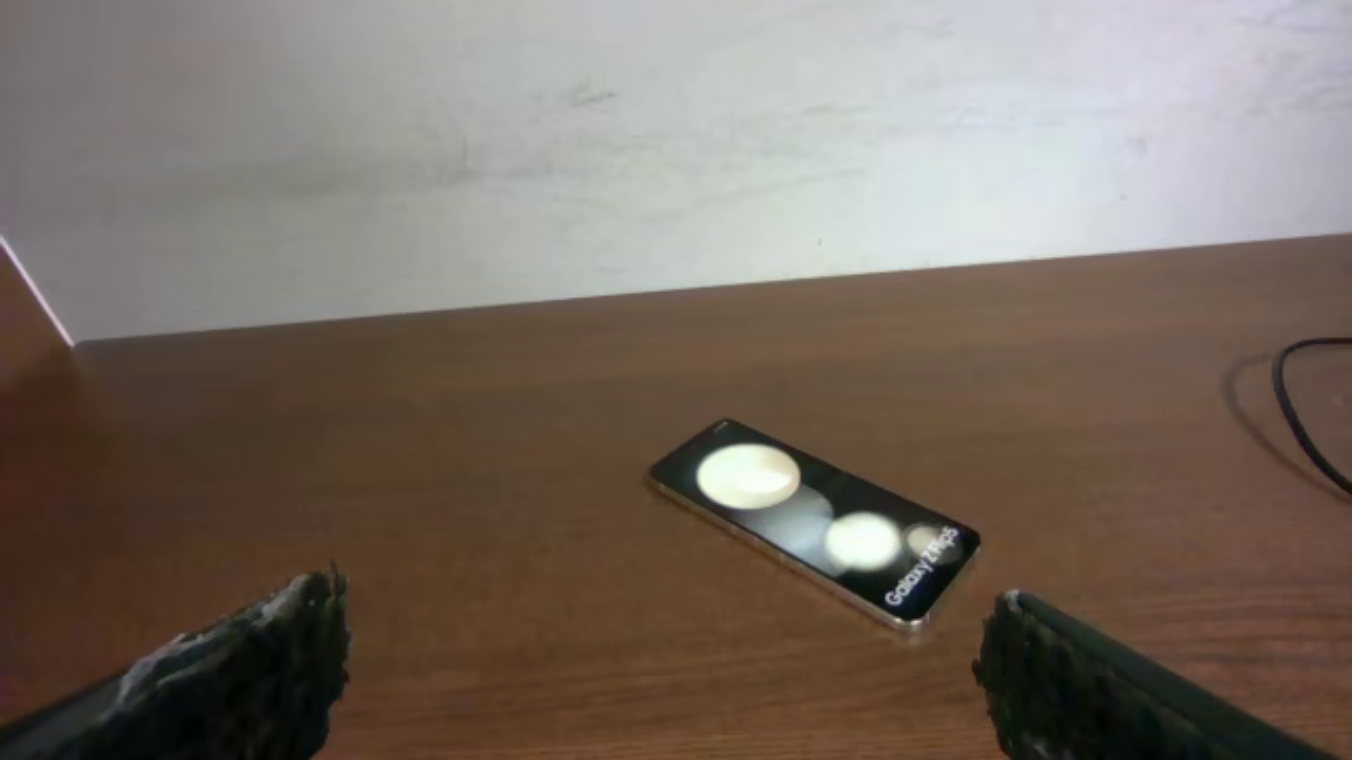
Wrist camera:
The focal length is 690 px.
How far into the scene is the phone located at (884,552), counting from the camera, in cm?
About 32.4 centimeters.
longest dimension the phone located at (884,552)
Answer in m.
Estimated 0.165 meters.
